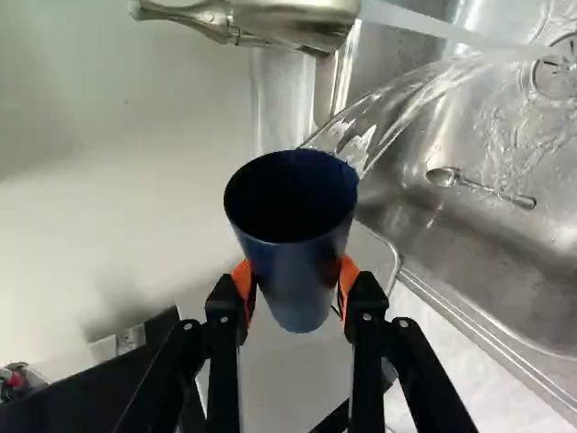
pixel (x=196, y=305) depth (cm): 47
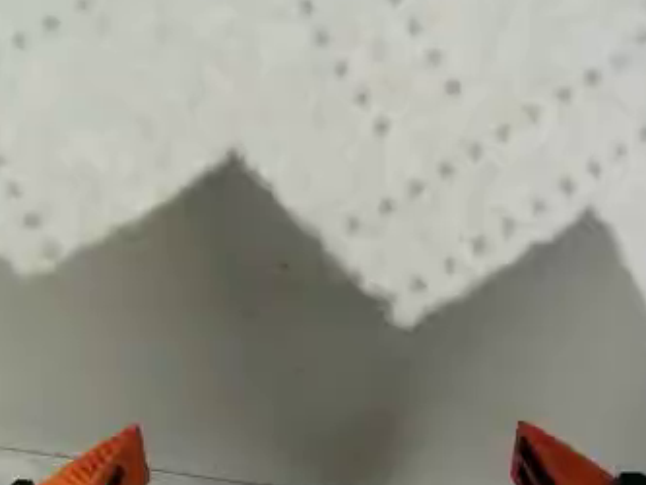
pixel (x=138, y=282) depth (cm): 28
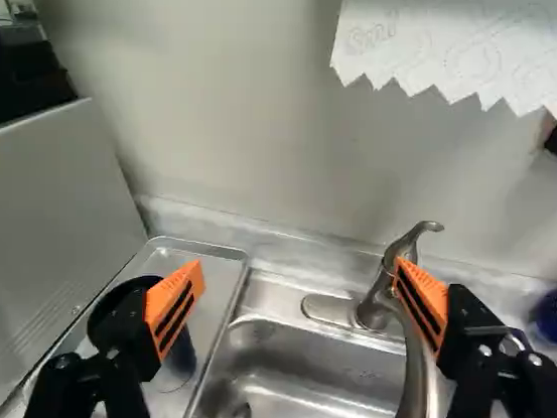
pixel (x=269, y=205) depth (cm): 49
